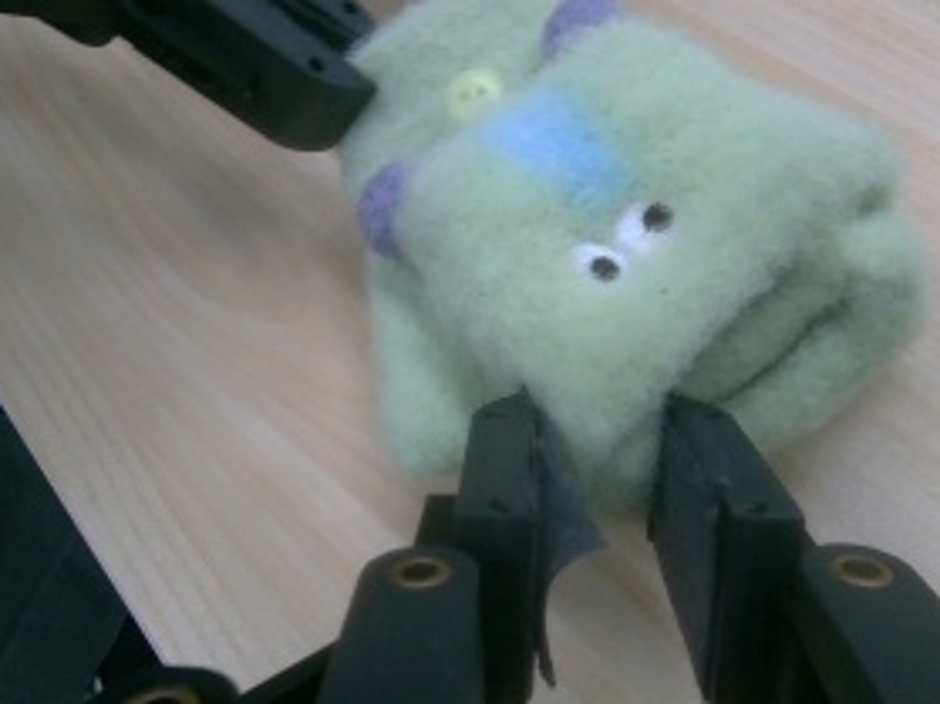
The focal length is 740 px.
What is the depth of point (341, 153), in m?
0.148
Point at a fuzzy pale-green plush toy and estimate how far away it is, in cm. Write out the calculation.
Location: (641, 240)
Edge pixels: (372, 252), (918, 252)
Apparent size = 918 - 372 = 546 px
Actual size ≈ 9.0 cm
Distance from the camera = focal length × actual size / apparent size = 740 × 9.0 / 546 = 12.2 cm
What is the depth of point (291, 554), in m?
0.142
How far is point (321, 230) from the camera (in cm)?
17.7
